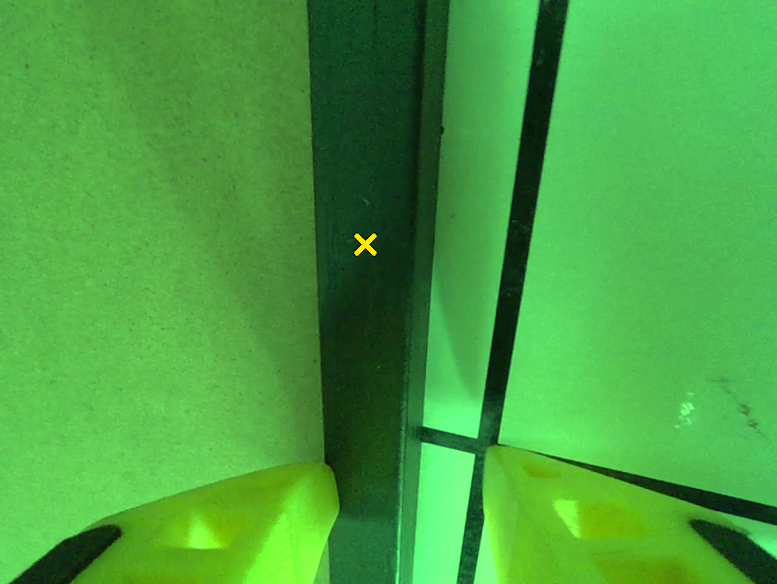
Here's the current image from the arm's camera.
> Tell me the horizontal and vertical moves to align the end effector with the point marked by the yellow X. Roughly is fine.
6 millimetres left, 47 millimetres up
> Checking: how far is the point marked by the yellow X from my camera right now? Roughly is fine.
72 millimetres
